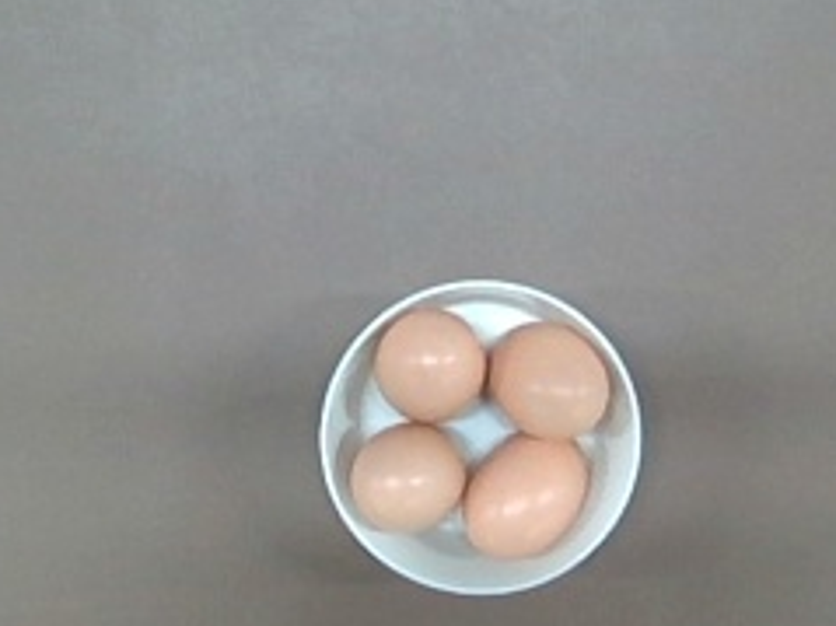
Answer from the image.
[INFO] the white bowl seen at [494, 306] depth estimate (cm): 53.0
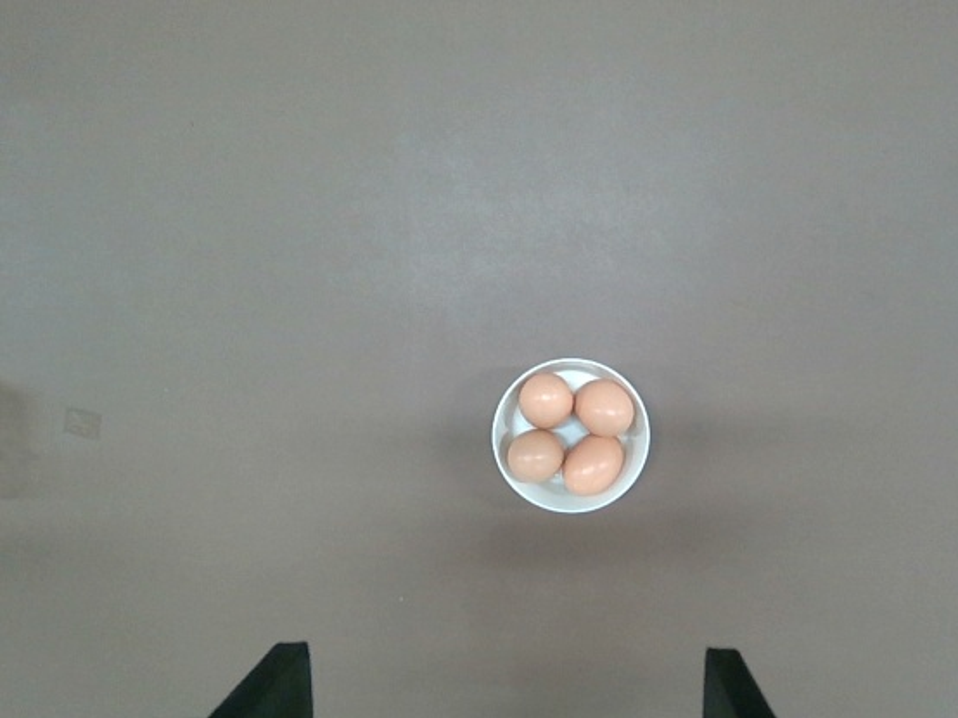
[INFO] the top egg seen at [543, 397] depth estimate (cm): 49.8
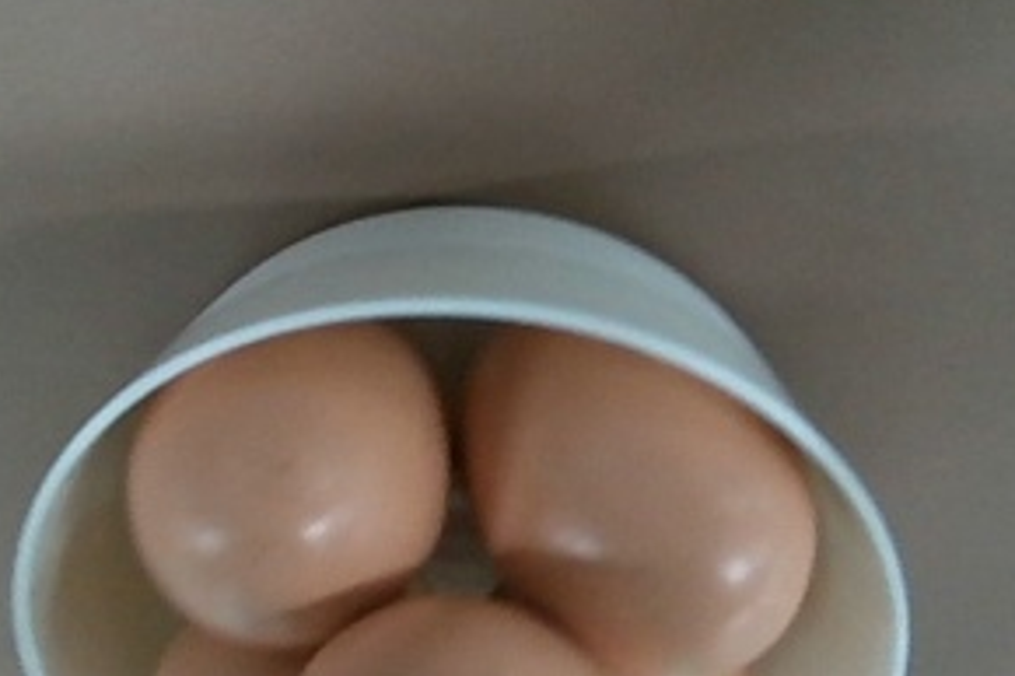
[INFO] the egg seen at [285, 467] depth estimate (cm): 16.2
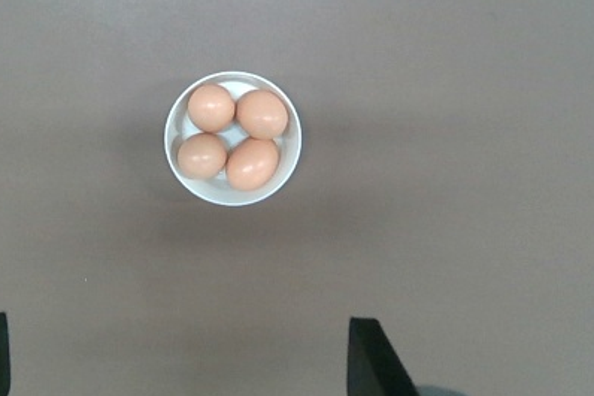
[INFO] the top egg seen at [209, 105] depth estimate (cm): 49.4
